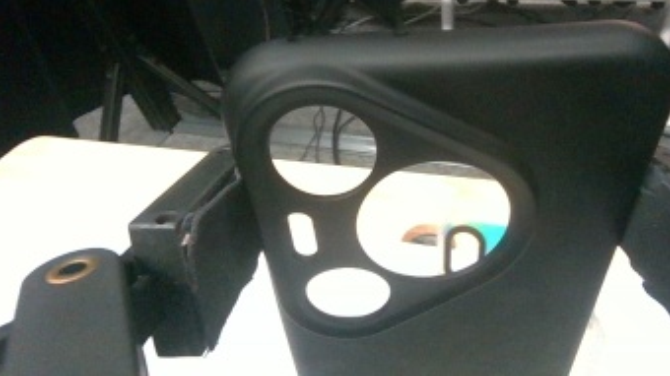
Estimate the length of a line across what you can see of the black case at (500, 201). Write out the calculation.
Real span ≈ 7.2 cm
Edges: (257, 214), (635, 195)
Span in pixels = √((635 - 257)² + (214 - 195)²) = 378 px
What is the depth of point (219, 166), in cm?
8.4
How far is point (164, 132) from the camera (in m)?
1.583
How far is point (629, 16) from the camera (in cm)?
178.5
